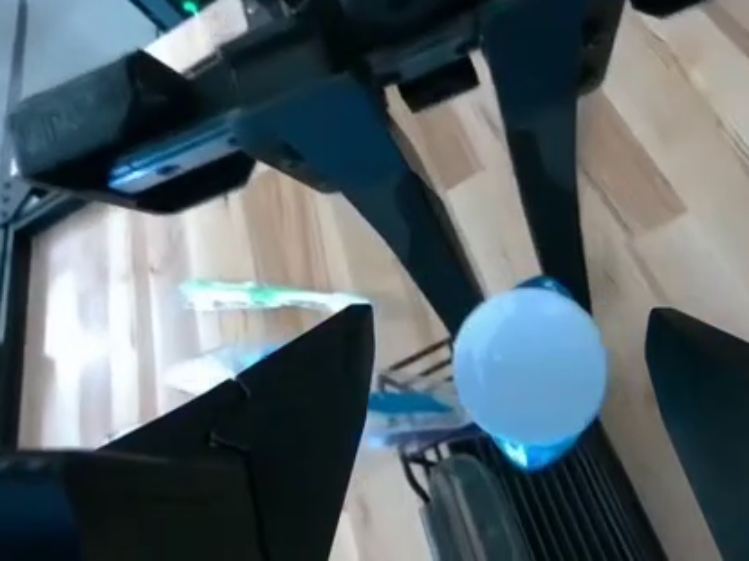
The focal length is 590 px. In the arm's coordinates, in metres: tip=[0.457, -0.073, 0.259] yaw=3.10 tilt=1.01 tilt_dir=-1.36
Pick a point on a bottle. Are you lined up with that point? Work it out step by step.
Bottle: at (531, 367)
Going straight down, the gripper lands at: (659, 531)
Offset right in the image ≈ 0.009 m (as if seen from straight overhead; perspective puts the point's pixel left of the landing spot)
Offset up in the image ≈ -0.015 m (as if seen from straight overhead; perspective puts the point's pixel above the landing spot)
Image right, in the arm's axes = (cos(yaw), sin(yaw)) = (cos(3.10), sin(3.10)) = (-0.999, 0.042)
Image up, in the arm's axes = (-sin(yaw), cos(yaw)) = (-0.042, -0.999)
Move = offset right * image right + offset up * image up = 0.009 * (-0.999, 0.042) + (-0.015) * (-0.042, -0.999) = (-0.008, 0.015) m
New position = tip + move = (0.457, -0.073) + (-0.008, 0.015) = (0.449, -0.058) m
Distance to move = sqrt((-0.008)^2 + 0.015^2) = 0.017 m
Lined up (within 0.02 m)? 0.017 < 0.02, so yes
